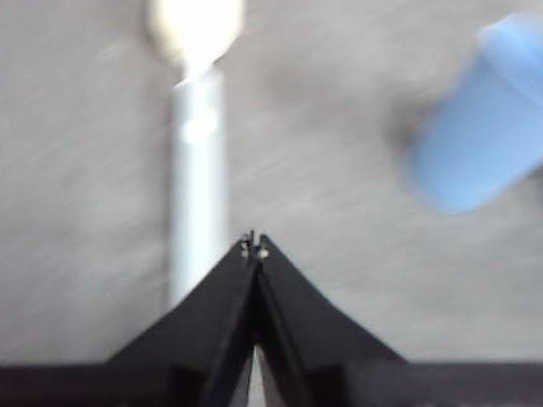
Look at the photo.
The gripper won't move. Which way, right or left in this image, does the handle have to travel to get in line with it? Right
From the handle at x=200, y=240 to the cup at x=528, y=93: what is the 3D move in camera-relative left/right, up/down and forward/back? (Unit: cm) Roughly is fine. 18 centimeters to the right / 7 centimeters up / 3 centimeters forward
